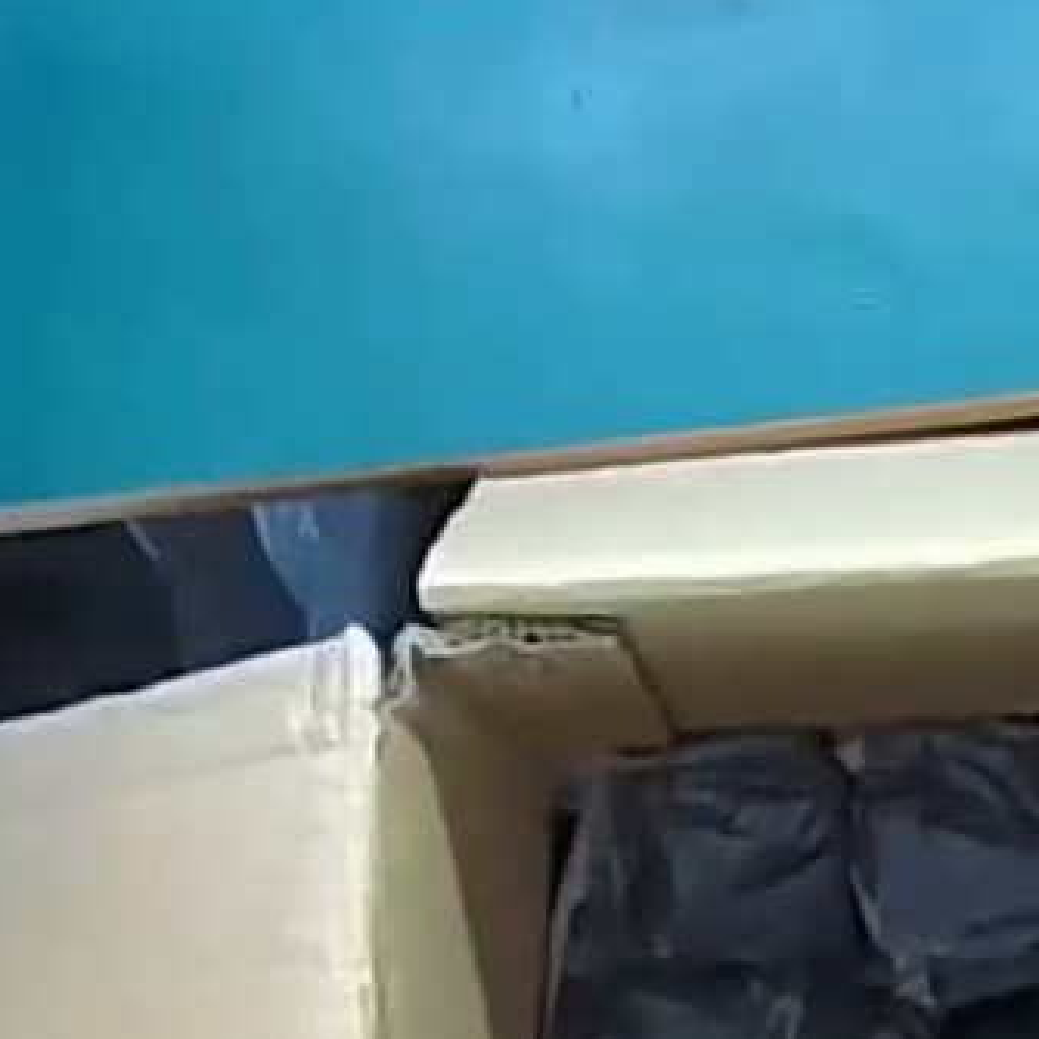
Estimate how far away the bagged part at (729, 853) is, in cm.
53.1
